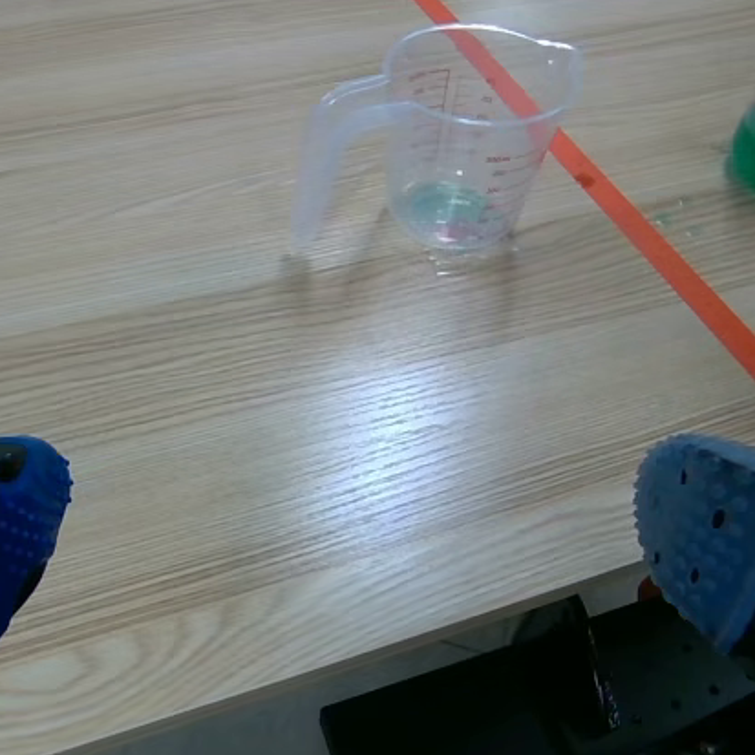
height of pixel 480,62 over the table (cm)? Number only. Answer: 7.1
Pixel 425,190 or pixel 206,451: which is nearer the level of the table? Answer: pixel 206,451
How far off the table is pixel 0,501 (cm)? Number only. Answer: 18.3
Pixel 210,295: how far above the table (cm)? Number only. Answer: 0.0
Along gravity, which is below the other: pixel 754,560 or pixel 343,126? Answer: pixel 343,126
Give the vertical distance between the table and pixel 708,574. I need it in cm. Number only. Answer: 17.8
